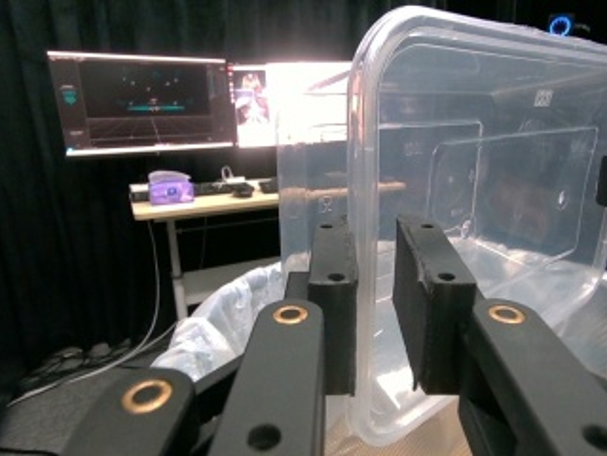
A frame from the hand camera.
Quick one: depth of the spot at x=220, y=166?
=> It's 1.85 m away.
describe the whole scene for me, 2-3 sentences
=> A black two-finger gripper is in the foreground, with its jaws on either side of the edge of a clear plastic bin. Behind it there's a light wood-topped desk with a purple and white box on it, and bright screens above. Dark curtains cover the back wall, and cables run along the floor on the left.
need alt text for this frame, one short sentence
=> Black gripper fingers on either side of a clear plastic bin's wall, with monitors behind.
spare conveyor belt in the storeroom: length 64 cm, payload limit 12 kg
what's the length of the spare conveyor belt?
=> 64 cm
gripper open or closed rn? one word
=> Open
